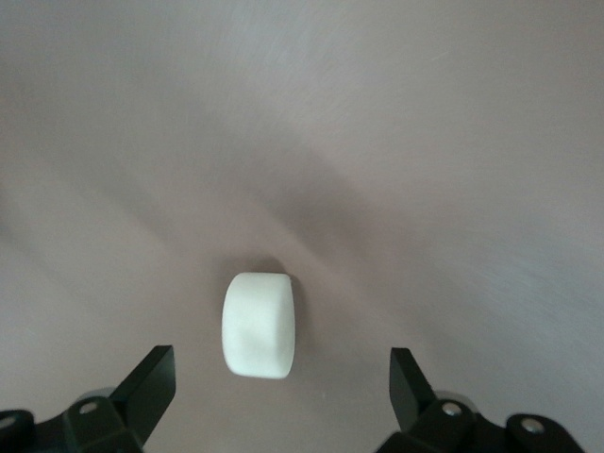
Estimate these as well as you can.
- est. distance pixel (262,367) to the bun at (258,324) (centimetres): 2.6
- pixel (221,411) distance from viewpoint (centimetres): 26.2
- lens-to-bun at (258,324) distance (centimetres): 19.4
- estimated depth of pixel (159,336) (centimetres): 25.8
